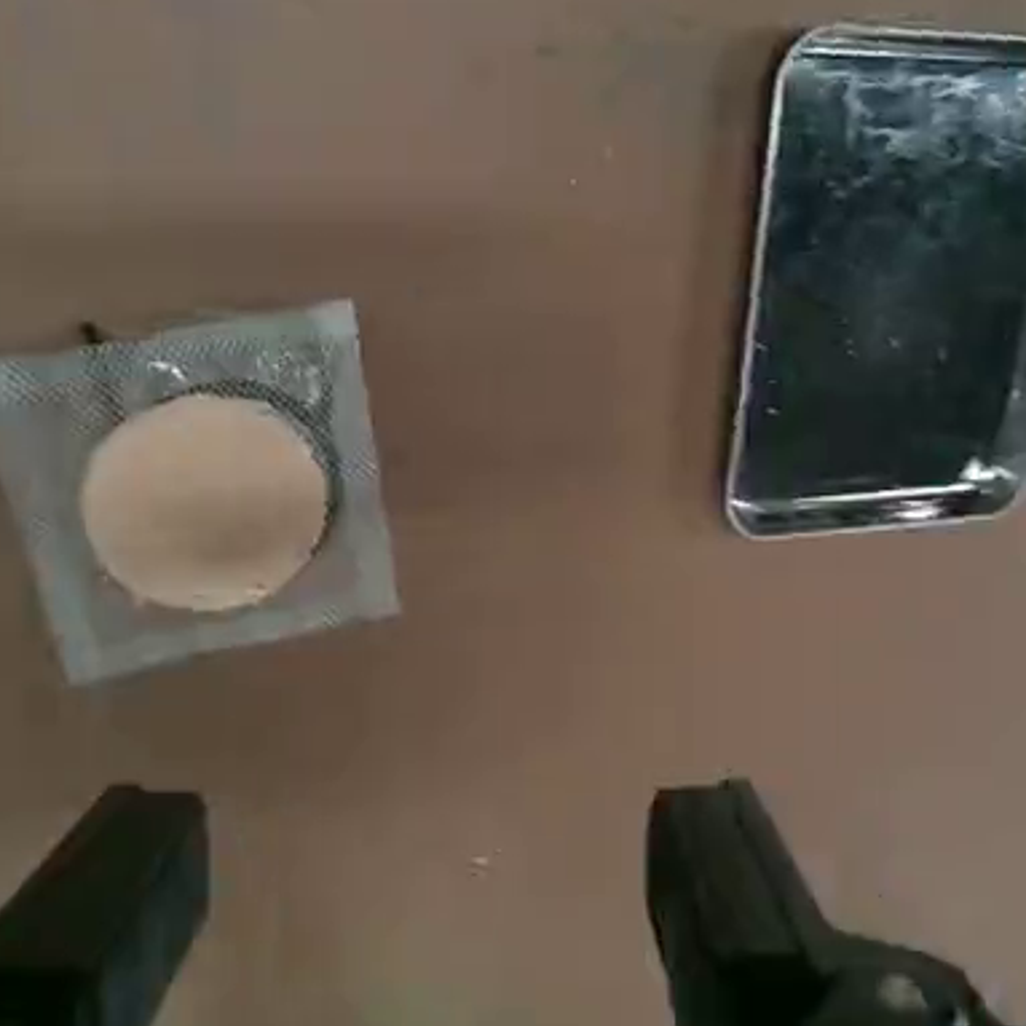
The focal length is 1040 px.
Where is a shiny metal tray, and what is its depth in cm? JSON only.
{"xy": [936, 159], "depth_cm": 53.7}
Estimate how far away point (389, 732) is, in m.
0.58
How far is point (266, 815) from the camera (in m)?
0.57
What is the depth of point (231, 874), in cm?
58.2
